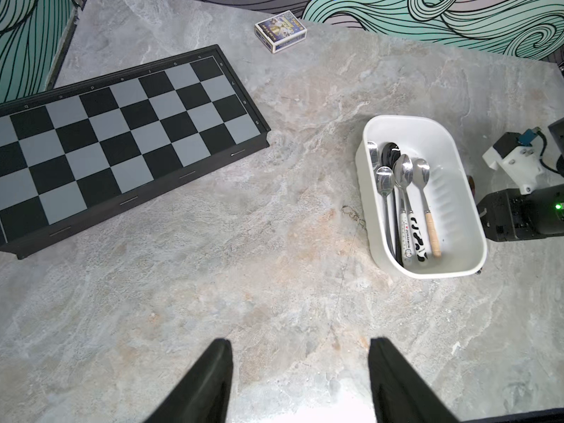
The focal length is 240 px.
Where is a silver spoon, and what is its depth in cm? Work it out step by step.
Location: (421, 165)
Edge pixels: (420, 158), (432, 253)
Apparent span = √((432 − 420)² + (253 − 158)²) = 96 px
Physical span ≈ 15.9 cm
Distance from the camera = focal length × physical span / apparent span = 240 × 15.9 / 96 = 39.8 cm
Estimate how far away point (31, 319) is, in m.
0.280
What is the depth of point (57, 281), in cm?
29.6
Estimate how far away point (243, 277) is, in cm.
33.2
